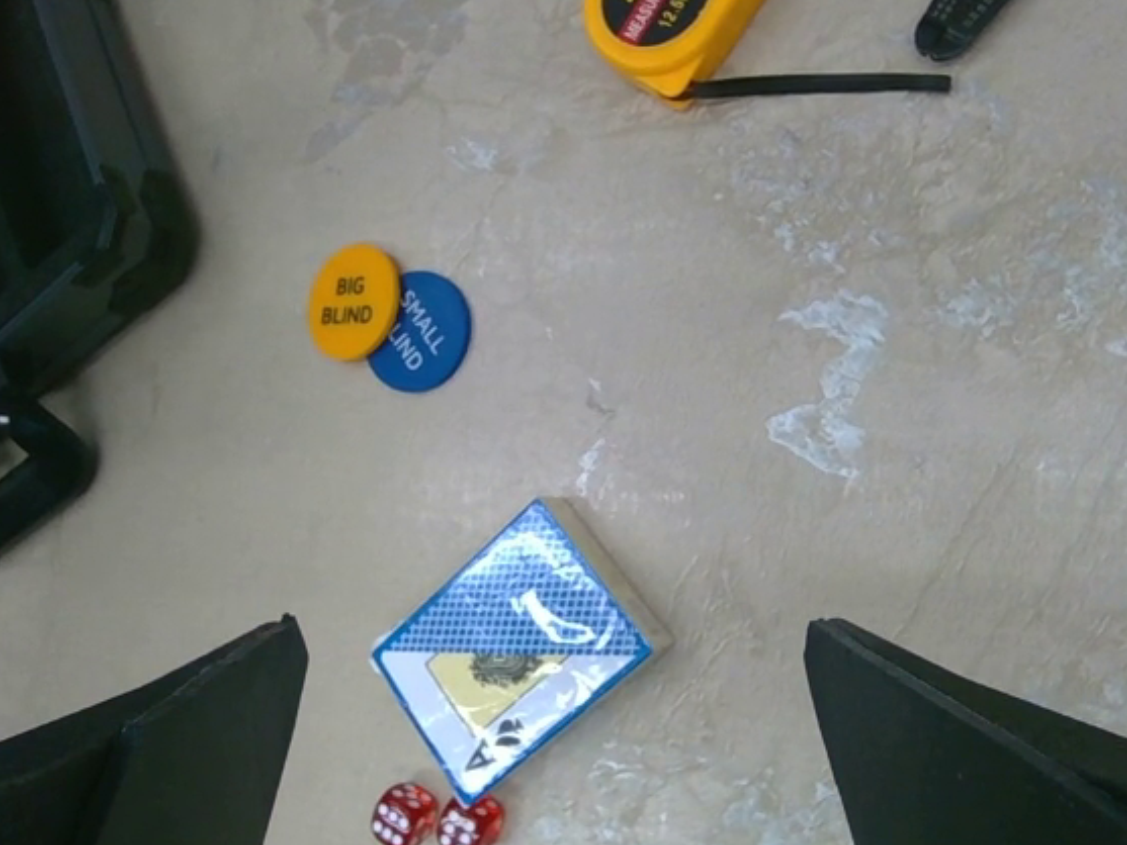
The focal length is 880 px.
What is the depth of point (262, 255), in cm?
39.2
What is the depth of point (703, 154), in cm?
31.2
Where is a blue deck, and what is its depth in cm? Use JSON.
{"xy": [521, 645], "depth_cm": 29.9}
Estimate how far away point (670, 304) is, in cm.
31.1
